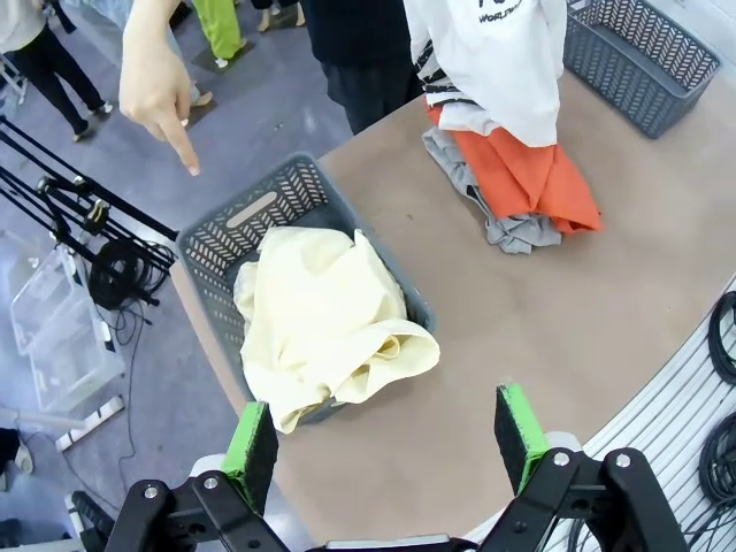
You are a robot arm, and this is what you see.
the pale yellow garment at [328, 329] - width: 20.9 cm
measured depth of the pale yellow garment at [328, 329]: 46.7 cm
